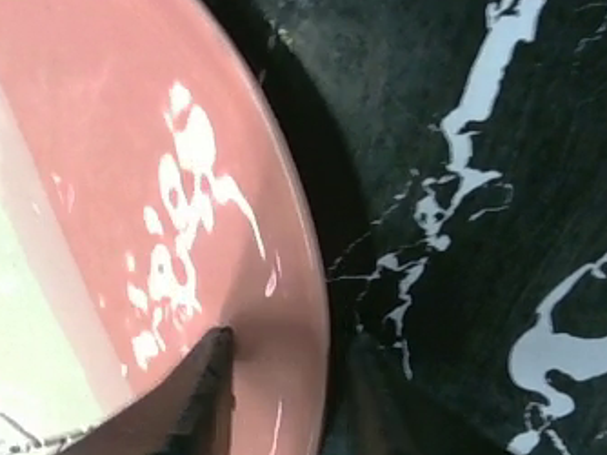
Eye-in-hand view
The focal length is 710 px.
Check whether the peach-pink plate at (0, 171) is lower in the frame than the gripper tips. no
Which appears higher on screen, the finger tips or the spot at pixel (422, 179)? the spot at pixel (422, 179)
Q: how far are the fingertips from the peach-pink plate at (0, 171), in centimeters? 7.6
